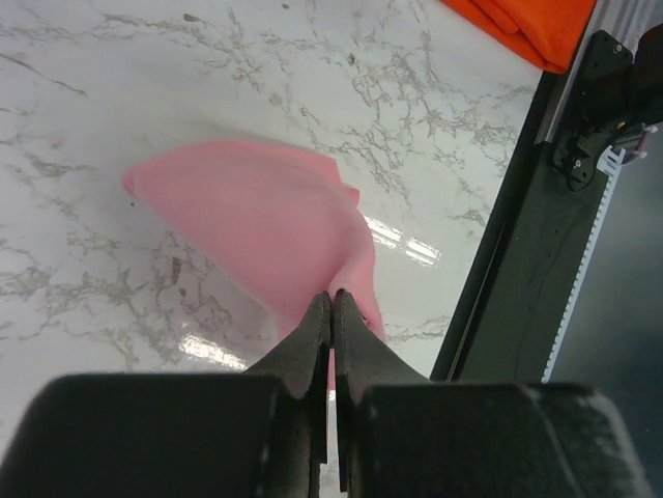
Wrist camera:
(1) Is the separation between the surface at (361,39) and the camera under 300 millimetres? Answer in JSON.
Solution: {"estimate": false}
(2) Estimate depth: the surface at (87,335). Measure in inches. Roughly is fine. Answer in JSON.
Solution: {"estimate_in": 14}
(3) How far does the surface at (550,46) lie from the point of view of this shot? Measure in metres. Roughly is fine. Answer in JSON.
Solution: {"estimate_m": 0.49}
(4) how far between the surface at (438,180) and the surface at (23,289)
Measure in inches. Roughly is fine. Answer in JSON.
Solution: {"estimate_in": 17}
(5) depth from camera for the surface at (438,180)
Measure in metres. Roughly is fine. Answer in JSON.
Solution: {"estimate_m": 0.47}
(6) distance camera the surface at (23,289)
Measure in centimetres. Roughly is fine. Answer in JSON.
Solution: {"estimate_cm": 34}
